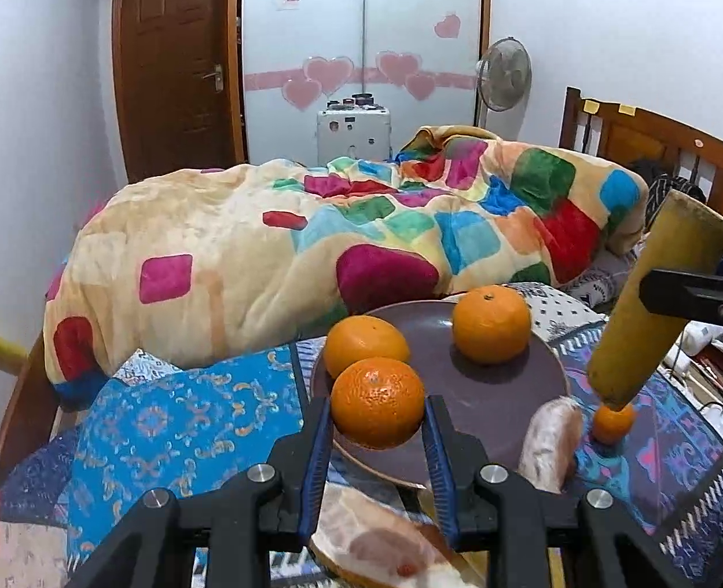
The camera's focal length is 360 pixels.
Query: Can you estimate how far the bed seen at (158, 435) is from the bright patchwork blanket seen at (319, 244) (mm)?
Result: 334
Query: What's farther from the viewpoint: the purple plate seen at (500, 389) or the bright patchwork blanket seen at (319, 244)?
Result: bright patchwork blanket
Query: The bed seen at (158, 435) vs the small orange seen at (614, 423): is the first one nearer the camera? Return a boolean.
Result: False
Query: camera distance: point (184, 307) less than the yellowish cut stalk seen at (635, 339)? Return a boolean.
Result: False
Query: How far away does point (307, 514) sit from the point where this was shot (mm)?
Result: 66
